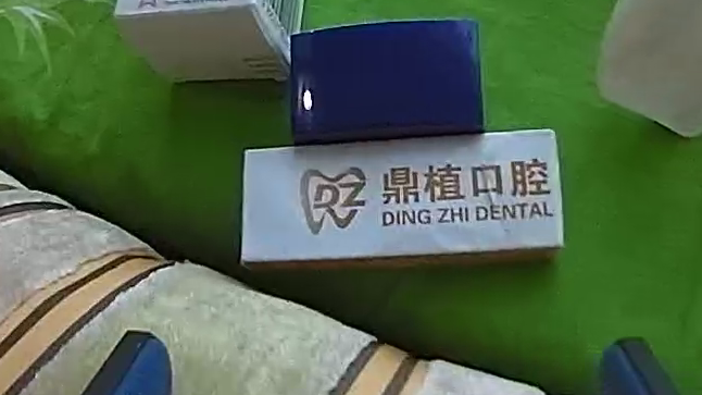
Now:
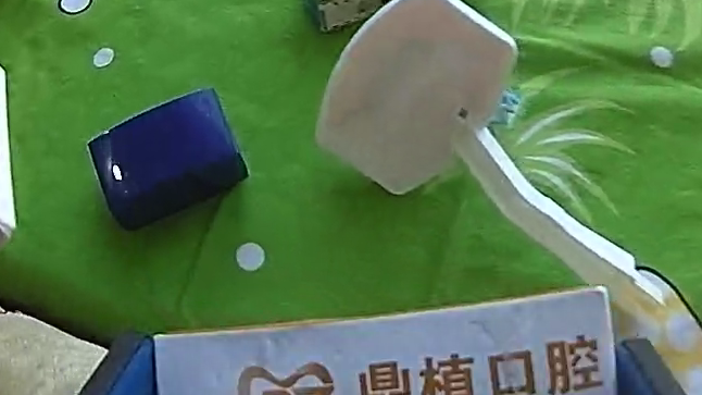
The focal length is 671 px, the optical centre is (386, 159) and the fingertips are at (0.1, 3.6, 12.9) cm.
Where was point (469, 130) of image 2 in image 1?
out of view
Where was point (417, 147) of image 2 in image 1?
out of view
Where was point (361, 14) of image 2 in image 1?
out of view
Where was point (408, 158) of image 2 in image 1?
[699, 80]
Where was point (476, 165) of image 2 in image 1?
out of view
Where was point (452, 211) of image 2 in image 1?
out of view
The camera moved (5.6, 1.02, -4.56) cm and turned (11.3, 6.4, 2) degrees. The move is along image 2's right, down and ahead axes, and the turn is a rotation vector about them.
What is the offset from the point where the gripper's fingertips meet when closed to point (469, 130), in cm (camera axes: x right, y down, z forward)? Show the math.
Same point in image 1: out of view, so can't triangulate
Depth by eye ~ 20.8 cm
Right of the camera = (x - centre x) * depth / focal length = (469 - 386) * 20.8 / 671 = 2.6 cm
Down from the camera = (y - centre y) * depth / focal length = (130 - 159) * 20.8 / 671 = -0.9 cm
From the fingertips = (right, down, depth) - fingertips = (2.6, -0.9, 20.8) - (0.1, 3.6, 12.9) = (2.5, -4.5, 7.9) cm
Between the fingers? no
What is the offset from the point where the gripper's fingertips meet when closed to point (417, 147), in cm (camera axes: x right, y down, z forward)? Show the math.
Same point in image 1: out of view, so can't triangulate
Depth by eye ~ 21.5 cm
Right of the camera = (x - centre x) * depth / focal length = (417 - 386) * 21.5 / 671 = 1.0 cm
Down from the camera = (y - centre y) * depth / focal length = (147 - 159) * 21.5 / 671 = -0.4 cm
From the fingertips = (right, down, depth) - fingertips = (1.0, -0.4, 21.5) - (0.1, 3.6, 12.9) = (0.9, -4.0, 8.6) cm
Between the fingers? no
